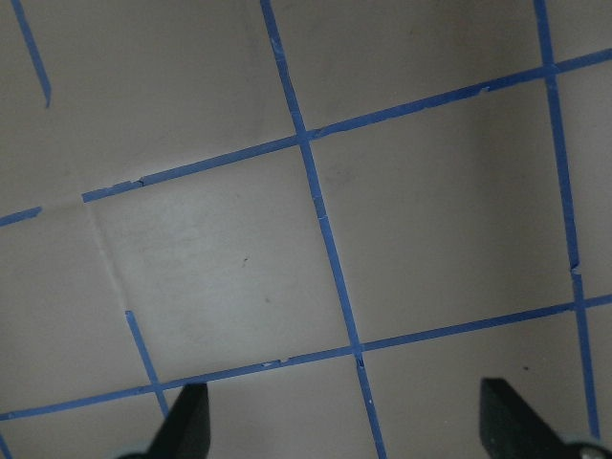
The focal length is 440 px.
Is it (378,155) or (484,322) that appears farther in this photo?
(484,322)

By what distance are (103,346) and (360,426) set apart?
0.321 meters

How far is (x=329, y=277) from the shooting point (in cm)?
48.4

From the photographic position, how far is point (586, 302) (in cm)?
46.5

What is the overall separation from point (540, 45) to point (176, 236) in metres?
0.408

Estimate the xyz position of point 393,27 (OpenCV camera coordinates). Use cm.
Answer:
(8.0, -18.9, 41.5)

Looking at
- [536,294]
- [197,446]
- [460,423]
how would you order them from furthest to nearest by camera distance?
[460,423]
[536,294]
[197,446]

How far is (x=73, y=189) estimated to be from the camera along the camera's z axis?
19.09 inches

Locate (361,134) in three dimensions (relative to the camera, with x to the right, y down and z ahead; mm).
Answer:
(54, -95, 442)

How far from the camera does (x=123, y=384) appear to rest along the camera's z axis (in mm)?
543

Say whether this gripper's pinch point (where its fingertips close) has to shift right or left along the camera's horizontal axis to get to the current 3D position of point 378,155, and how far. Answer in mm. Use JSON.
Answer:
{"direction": "right", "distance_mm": 59}

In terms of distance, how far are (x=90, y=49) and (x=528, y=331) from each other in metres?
0.542

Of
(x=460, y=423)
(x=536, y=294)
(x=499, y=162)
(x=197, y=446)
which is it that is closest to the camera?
(x=197, y=446)

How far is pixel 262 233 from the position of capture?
1.569ft

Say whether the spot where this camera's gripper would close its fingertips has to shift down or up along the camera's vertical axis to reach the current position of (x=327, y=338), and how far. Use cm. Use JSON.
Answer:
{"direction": "down", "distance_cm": 6.5}

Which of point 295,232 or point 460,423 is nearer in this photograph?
point 295,232

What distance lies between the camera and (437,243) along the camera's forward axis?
1.521ft

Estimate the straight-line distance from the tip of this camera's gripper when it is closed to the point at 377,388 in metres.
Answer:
0.381

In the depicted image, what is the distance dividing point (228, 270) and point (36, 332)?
0.838 ft

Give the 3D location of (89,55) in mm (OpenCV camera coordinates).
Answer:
(-220, -175, 447)

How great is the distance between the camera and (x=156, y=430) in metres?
0.556

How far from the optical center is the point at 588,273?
45.7 cm

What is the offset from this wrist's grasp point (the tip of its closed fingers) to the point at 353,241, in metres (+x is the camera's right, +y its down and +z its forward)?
(0.036, -0.045, 0.311)

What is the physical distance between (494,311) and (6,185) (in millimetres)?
552

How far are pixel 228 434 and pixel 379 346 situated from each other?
0.725 feet

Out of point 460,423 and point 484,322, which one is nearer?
point 484,322

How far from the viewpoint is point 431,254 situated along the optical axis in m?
0.467
